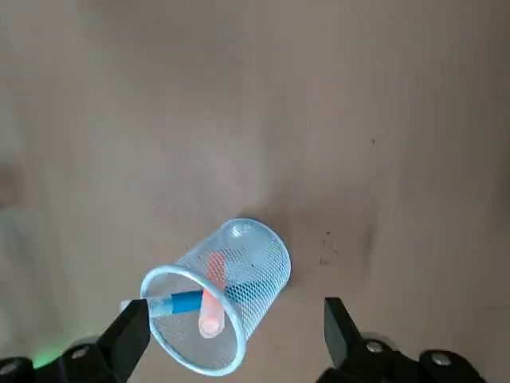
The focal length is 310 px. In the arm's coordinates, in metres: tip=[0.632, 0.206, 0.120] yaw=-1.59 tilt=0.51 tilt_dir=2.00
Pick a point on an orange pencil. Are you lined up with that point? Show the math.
Orange pencil: pixel (210, 306)
Going straight down, the gripper lands at: (310, 216)
Gap right in the picture ≈ -0.033 m
Gap up in the picture ≈ -0.030 m
Picture right, in the arm's axes = (cos(yaw), sin(yaw)) = (cos(-1.59), sin(-1.59)) = (-0.019, -1.000)
Picture up, in the arm's axes = (-sin(yaw), cos(yaw)) = (1.000, -0.019)
Move = gap right × picture right + gap up × picture up = -0.033 × (-0.019, -1.000) + (-0.030) × (1.000, -0.019) = (-0.029, 0.034) m
Goal = tip + move = (0.632, 0.206) + (-0.029, 0.034) = (0.603, 0.240) m
Distance to move = √((-0.029)² + 0.034²) = 0.045 m
Lined up (within 0.02 m)? 0.045 ≥ 0.02, so no
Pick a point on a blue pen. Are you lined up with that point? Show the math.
Blue pen: pixel (179, 302)
Going straight down, the gripper lands at: (310, 216)
Gap right in the picture ≈ -0.073 m
Gap up in the picture ≈ -0.051 m
Picture right, in the arm's axes = (cos(yaw), sin(yaw)) = (cos(-1.59), sin(-1.59)) = (-0.019, -1.000)
Picture up, in the arm's axes = (-sin(yaw), cos(yaw)) = (1.000, -0.019)
Move = gap right × picture right + gap up × picture up = -0.073 × (-0.019, -1.000) + (-0.051) × (1.000, -0.019) = (-0.050, 0.074) m
Goal = tip + move = (0.632, 0.206) + (-0.050, 0.074) = (0.582, 0.280) m
Distance to move = √((-0.050)² + 0.074²) = 0.089 m
Lined up (within 0.02 m)? 0.089 ≥ 0.02, so no
